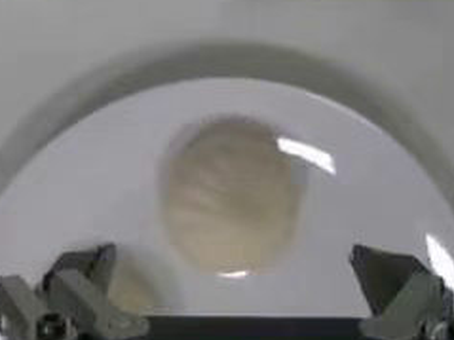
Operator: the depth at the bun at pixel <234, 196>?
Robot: 33.8cm
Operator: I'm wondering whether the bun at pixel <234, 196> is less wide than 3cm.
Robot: No
